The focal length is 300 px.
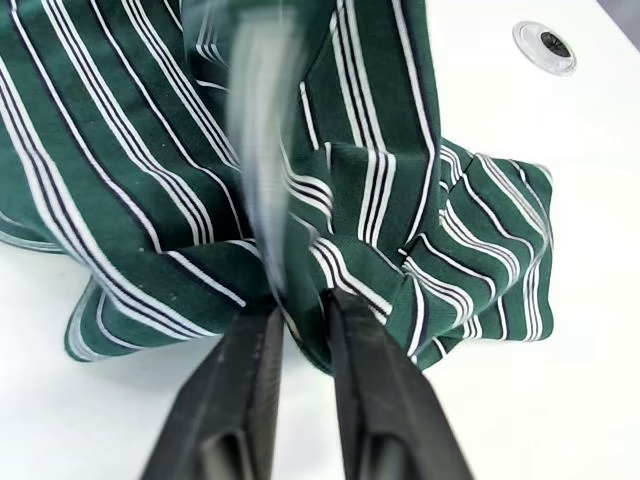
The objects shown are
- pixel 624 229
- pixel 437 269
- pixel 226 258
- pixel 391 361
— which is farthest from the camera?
pixel 624 229

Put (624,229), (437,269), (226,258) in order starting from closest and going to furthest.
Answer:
(226,258) → (437,269) → (624,229)

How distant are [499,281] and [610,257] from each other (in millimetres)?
132

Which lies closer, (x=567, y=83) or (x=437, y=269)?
(x=437, y=269)

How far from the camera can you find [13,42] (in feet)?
0.50

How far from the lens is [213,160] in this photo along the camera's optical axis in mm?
154

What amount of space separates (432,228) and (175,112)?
0.15 meters

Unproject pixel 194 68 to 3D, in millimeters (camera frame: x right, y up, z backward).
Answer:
(-70, 110, -174)

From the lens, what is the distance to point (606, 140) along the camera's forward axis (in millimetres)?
273

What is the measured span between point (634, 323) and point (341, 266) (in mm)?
236

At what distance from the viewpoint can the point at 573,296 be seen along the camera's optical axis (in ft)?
0.67

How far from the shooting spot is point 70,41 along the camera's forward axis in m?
0.17

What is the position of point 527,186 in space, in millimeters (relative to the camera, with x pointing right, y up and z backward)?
(144, 51, -209)

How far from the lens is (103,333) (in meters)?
0.11

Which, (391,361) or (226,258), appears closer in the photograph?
(391,361)

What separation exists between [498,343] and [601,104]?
0.29m

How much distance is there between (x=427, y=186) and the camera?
15.0 centimetres

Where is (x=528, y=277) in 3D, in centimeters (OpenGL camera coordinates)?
(12.9, -1.0, -18.6)

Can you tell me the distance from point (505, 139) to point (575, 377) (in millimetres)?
179

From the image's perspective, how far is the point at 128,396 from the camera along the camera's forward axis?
135 millimetres

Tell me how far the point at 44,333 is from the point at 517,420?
24.3cm

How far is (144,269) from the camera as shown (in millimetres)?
105

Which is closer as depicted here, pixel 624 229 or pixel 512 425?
pixel 512 425
